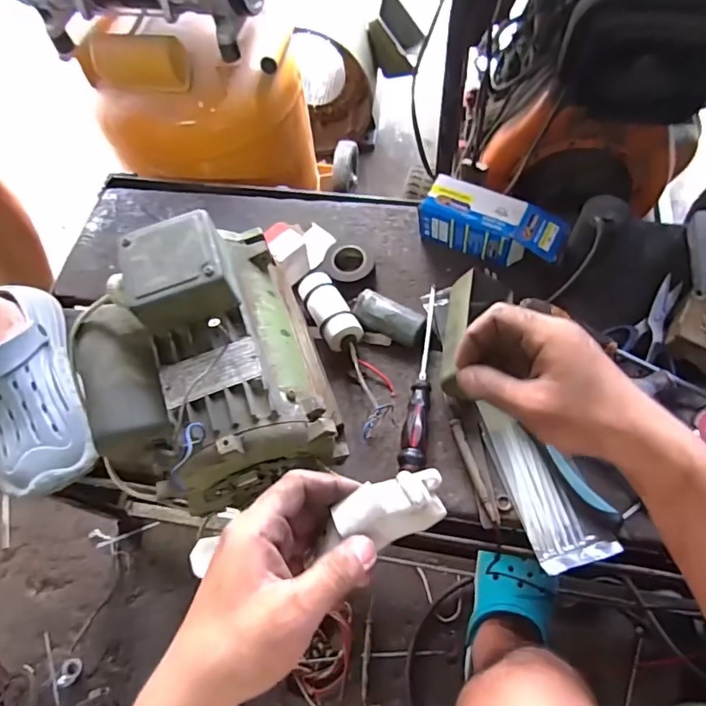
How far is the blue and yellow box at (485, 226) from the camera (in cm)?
62.8
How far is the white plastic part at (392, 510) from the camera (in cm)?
32.0
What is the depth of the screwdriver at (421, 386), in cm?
58.1
